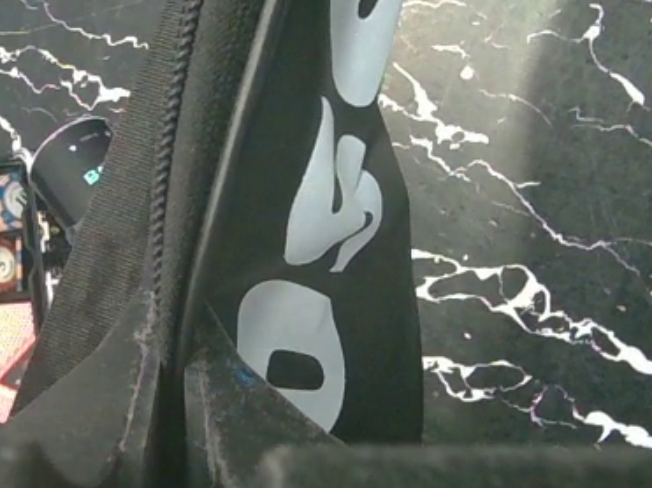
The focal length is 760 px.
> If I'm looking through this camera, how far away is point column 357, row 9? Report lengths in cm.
16 cm
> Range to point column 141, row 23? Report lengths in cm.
49 cm
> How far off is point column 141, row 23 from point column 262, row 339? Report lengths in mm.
385 mm
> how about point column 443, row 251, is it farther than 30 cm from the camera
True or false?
true
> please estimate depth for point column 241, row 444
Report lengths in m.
0.08 m
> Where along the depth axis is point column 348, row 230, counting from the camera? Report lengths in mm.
180 mm
